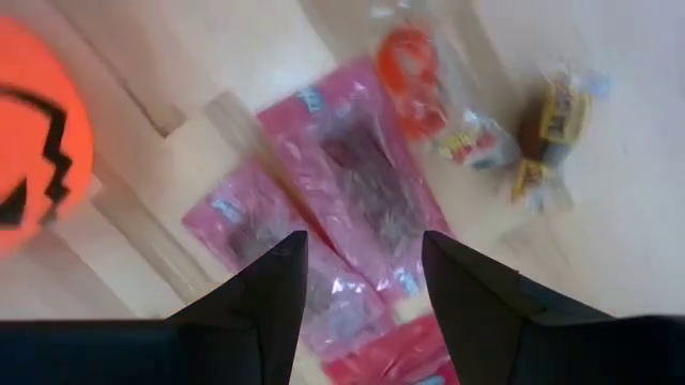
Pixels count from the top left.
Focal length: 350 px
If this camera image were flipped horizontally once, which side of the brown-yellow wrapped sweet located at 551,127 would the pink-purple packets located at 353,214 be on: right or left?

right

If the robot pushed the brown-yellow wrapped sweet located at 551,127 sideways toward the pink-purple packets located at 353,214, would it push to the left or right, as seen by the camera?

left

